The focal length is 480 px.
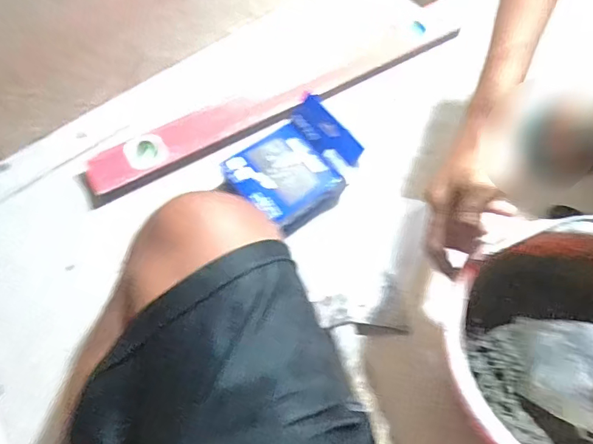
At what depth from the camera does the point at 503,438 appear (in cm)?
37.8

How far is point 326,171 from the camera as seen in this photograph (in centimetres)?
58.5

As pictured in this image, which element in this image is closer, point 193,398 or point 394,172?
point 193,398

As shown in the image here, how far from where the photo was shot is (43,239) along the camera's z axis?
0.591 metres

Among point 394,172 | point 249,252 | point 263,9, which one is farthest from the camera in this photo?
point 263,9

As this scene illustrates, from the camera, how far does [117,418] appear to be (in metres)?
0.384

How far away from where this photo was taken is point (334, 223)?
628 mm

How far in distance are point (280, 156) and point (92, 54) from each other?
29.7 centimetres

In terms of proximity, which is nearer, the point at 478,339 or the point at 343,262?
the point at 478,339

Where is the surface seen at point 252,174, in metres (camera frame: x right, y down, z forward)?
(-0.053, -0.058, 0.584)

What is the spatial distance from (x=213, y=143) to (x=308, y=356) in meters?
0.334

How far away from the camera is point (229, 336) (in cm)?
37.1

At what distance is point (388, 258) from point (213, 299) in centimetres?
28.8

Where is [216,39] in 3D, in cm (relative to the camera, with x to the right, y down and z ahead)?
(-12.3, -27.9, 73.2)

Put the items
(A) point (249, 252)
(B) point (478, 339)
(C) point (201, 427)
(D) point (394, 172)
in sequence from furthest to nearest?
(D) point (394, 172) > (B) point (478, 339) > (A) point (249, 252) > (C) point (201, 427)

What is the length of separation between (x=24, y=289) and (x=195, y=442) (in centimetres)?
33.0

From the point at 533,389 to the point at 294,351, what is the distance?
0.870 feet

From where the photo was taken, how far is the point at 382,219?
63.3 cm

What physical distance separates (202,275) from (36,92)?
43.9cm

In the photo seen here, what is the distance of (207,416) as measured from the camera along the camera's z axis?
36.3 cm

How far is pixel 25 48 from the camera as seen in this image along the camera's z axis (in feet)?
1.991

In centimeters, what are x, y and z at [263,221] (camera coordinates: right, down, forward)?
(-3.0, -0.1, 43.4)
